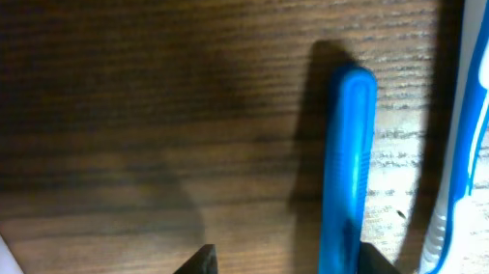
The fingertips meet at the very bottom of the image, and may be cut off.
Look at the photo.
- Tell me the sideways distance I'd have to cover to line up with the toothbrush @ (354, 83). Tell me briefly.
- Roughly 18 mm to the right.
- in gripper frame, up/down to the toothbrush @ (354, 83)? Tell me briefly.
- Just 54 mm up.
